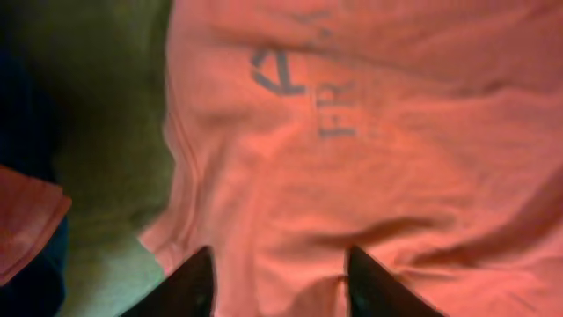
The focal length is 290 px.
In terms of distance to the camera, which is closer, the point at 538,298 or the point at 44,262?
the point at 44,262

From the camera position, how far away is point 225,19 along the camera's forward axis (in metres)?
0.17

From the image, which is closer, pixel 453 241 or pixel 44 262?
pixel 44 262

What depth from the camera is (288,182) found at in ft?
0.59

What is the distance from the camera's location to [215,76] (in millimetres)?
178

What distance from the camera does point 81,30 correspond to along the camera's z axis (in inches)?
7.00

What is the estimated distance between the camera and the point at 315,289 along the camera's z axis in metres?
0.18

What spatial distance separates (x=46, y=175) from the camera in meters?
0.17

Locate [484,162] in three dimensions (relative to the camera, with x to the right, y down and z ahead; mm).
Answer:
(126, 2, 176)

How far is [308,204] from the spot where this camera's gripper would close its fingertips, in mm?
88

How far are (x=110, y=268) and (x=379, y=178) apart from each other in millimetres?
187

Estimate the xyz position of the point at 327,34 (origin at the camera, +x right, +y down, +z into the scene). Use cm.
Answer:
(2.8, -7.6, 17.3)

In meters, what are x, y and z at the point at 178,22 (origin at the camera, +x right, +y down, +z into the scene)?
(-0.065, -0.085, 0.176)

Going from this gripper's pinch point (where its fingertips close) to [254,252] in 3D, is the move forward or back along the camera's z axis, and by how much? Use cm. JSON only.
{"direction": "forward", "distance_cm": 8.9}

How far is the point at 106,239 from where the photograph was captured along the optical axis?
0.19 meters

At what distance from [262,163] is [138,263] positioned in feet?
0.35

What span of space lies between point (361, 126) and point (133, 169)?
0.15 m

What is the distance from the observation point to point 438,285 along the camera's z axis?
0.603ft

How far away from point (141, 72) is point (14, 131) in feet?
0.24

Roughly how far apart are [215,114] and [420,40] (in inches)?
5.22

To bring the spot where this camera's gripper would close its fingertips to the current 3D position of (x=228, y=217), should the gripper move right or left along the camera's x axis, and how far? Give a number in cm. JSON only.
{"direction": "left", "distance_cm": 3.4}

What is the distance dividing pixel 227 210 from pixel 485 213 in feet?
0.54

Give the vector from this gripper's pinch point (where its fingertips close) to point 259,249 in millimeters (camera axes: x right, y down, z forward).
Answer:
(-14, 24, 89)

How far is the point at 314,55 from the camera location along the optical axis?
175 millimetres

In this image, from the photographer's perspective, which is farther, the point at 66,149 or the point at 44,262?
the point at 66,149
